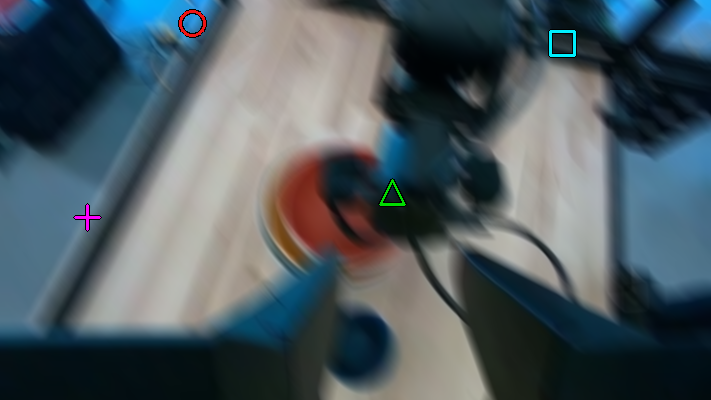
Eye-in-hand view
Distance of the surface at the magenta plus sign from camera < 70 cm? Nope
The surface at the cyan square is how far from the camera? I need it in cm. Around 70.8 cm.
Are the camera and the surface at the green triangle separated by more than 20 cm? Yep
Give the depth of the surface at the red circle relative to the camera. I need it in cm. Its depth is about 166.2 cm.
